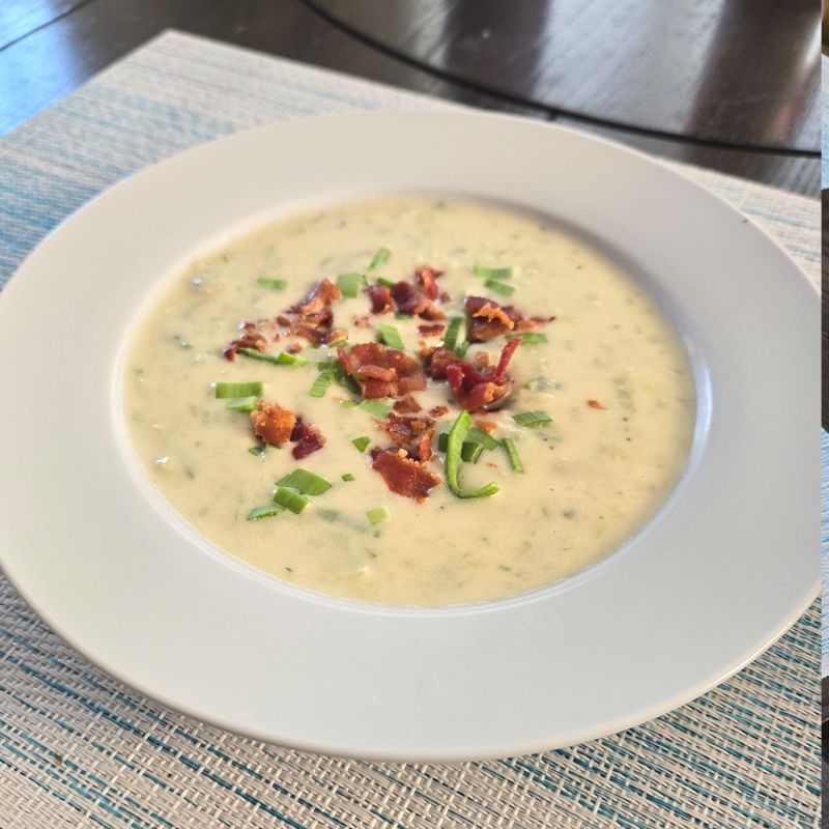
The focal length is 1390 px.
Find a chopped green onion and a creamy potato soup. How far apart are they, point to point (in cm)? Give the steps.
Chopped green onion: at (456, 460), depth: about 39.8 cm
Creamy potato soup: at (410, 401), depth: about 42.0 cm
Gap in the image plane: about 2.1 cm
Depth gap = 42.0 - 39.8 = 2.2 cm
Distance = sqrt(gap in the image plane^2 + depth gap^2) = sqrt(2.1^2 + 2.2^2) = 3.0 cm
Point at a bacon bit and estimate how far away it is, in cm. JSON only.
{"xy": [495, 319], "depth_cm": 44.7}
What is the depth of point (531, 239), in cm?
48.6
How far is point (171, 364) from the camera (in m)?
0.433
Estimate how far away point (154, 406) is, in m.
0.417
